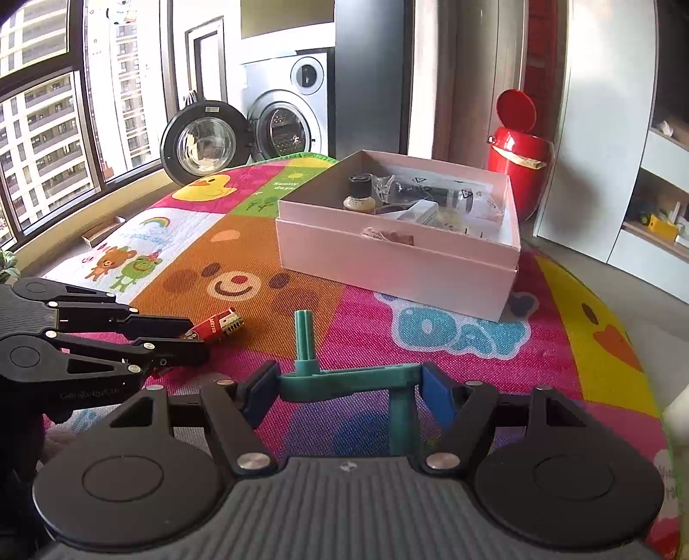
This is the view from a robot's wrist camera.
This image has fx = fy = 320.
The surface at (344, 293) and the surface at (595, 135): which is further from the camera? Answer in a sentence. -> Between the surface at (344, 293) and the surface at (595, 135), the greater distance from the camera belongs to the surface at (595, 135).
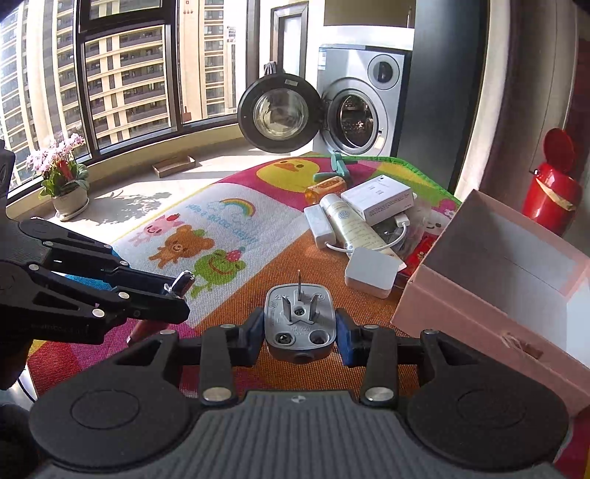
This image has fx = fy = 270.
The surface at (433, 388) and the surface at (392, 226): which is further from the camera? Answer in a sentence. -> Between the surface at (433, 388) and the surface at (392, 226), the greater distance from the camera belongs to the surface at (392, 226).
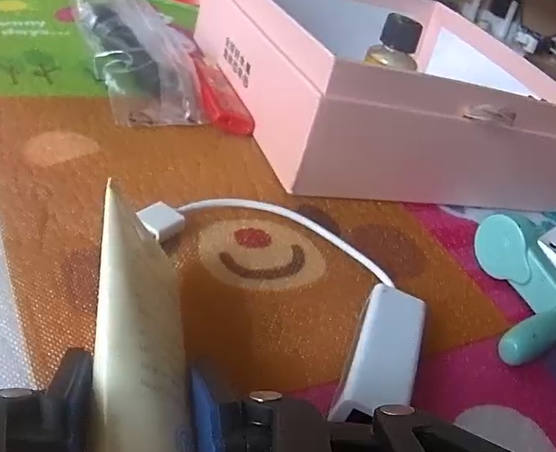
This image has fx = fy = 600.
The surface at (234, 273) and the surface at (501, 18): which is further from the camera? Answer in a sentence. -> Between the surface at (234, 273) and the surface at (501, 18), the greater distance from the camera belongs to the surface at (501, 18).
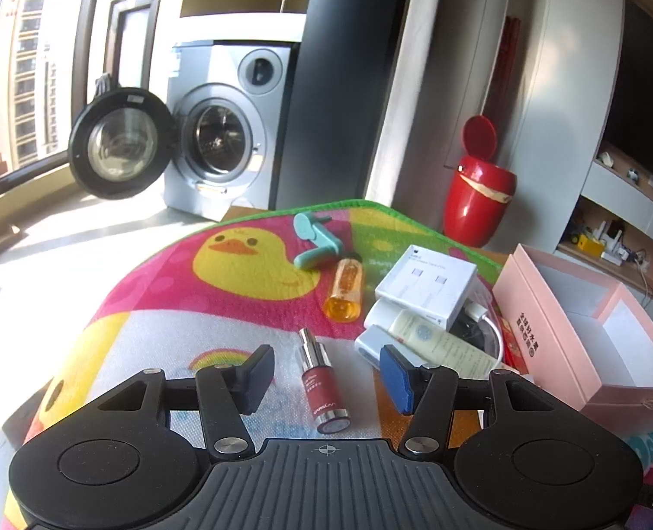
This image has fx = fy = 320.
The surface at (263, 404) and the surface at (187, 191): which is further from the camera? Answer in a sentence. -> Between the surface at (263, 404) and the surface at (187, 191), the greater distance from the camera belongs to the surface at (187, 191).
